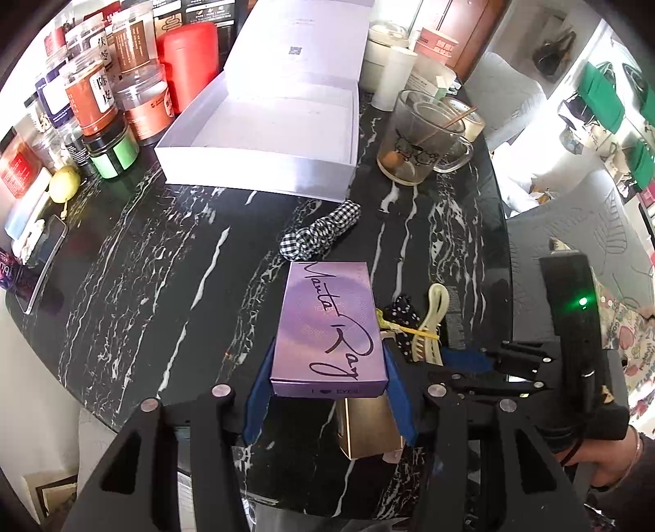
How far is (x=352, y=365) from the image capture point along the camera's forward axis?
0.104m

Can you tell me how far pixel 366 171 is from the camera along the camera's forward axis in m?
0.308

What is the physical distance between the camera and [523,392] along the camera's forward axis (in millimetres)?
105

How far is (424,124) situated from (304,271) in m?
0.200

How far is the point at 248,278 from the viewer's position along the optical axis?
229 millimetres

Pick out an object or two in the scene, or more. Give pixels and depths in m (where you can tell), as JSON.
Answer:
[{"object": "purple box", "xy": [330, 327], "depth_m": 0.120}, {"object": "glass mug", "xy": [422, 139]}, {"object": "open white gift box", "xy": [270, 127], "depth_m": 0.309}, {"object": "lemon", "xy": [64, 184]}, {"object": "phone", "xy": [41, 266]}, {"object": "checkered scrunchie", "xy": [324, 231], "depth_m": 0.226}]

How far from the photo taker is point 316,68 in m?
0.297

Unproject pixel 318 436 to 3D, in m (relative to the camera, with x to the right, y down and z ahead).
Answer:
(-0.007, 0.139, 0.187)

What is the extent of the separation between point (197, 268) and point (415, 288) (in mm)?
224

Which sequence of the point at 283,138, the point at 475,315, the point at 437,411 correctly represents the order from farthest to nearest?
the point at 283,138, the point at 475,315, the point at 437,411

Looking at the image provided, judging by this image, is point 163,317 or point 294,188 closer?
point 163,317

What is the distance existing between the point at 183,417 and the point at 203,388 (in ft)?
0.463

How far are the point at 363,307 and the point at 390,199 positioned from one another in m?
0.209

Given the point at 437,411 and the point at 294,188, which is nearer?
the point at 437,411

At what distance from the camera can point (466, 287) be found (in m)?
0.269

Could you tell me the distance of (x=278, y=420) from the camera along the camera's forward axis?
7.38 inches

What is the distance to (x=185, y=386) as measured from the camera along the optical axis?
7.16 inches

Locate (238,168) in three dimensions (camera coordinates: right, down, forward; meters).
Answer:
(-0.092, -0.114, 0.236)
